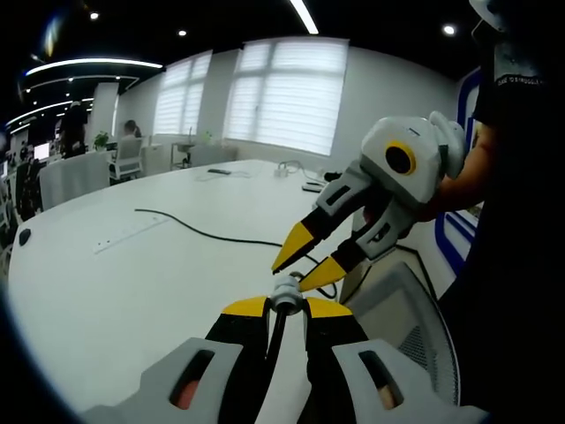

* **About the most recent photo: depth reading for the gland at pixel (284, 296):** 4.6 inches.
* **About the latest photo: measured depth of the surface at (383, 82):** 68.6 inches.
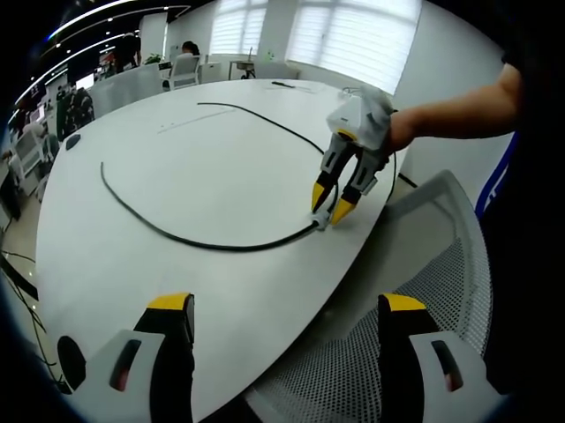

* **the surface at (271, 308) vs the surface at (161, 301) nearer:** The surface at (161, 301).
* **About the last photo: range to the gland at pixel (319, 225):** 11.4 inches.
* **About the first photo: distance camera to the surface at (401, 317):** 8.4 inches.
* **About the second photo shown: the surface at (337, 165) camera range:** 10.9 inches.
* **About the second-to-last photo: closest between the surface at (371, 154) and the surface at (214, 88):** The surface at (371, 154).
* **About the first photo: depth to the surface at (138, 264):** 13.2 inches.
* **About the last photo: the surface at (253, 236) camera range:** 10.3 inches.
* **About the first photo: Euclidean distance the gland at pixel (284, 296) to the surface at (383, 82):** 107.0 inches.
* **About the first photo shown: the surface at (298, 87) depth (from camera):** 86.9 inches.
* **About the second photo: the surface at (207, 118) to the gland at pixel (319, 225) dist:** 19.6 inches.
